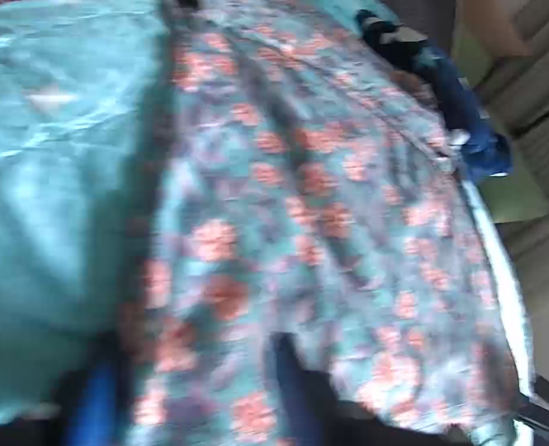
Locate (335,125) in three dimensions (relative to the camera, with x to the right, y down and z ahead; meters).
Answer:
(0.047, -0.071, 0.261)

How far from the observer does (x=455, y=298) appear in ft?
0.884

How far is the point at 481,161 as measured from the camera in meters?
0.553

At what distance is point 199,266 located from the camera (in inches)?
5.10

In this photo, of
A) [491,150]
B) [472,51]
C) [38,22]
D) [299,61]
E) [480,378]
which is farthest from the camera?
[472,51]

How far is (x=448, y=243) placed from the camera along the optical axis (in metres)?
0.308

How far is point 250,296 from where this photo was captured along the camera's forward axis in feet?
0.446

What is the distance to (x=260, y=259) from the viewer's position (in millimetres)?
149

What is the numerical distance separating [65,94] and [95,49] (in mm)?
47

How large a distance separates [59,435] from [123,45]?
20.5 centimetres

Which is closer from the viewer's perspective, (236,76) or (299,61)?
(236,76)

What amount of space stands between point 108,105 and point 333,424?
0.160m

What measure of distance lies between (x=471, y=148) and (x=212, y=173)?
0.531m

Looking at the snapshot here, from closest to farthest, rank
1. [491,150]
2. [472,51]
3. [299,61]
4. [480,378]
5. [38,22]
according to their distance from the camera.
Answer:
[38,22]
[480,378]
[299,61]
[491,150]
[472,51]

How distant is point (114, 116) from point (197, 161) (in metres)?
0.046

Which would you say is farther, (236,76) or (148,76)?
(236,76)

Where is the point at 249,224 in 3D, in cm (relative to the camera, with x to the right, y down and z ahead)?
(-1.1, 0.0, 15.6)

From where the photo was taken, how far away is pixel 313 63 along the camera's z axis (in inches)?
12.28

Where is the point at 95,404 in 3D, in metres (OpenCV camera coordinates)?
(-0.041, 0.043, 0.071)

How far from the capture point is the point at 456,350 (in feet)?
0.763

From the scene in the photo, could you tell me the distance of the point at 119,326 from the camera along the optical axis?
10.7cm

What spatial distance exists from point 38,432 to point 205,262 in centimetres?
8.6

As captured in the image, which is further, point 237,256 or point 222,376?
point 237,256
